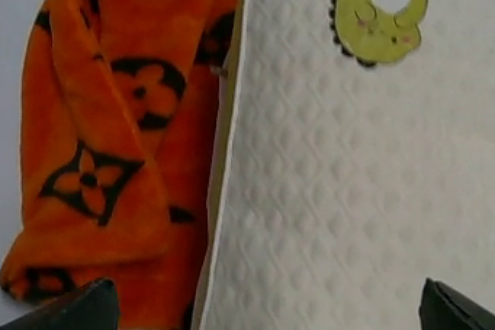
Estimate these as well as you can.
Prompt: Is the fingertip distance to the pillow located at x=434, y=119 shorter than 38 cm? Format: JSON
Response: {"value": true}

